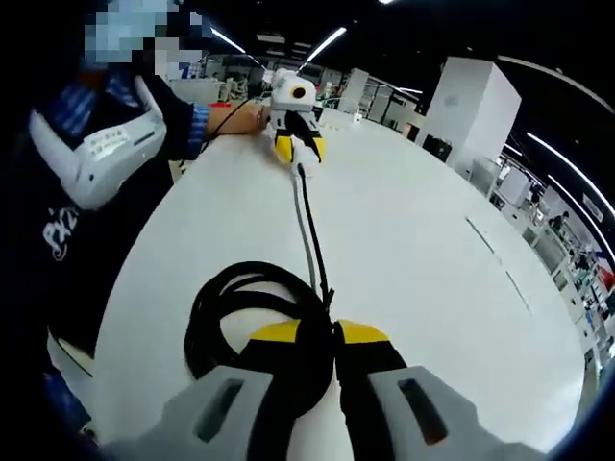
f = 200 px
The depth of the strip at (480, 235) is 0.364 metres.
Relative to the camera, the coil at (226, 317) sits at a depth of 0.119 metres.
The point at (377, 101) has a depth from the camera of 5.586 metres.
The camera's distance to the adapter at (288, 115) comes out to 0.341 metres.
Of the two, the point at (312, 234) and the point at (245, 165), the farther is the point at (245, 165).
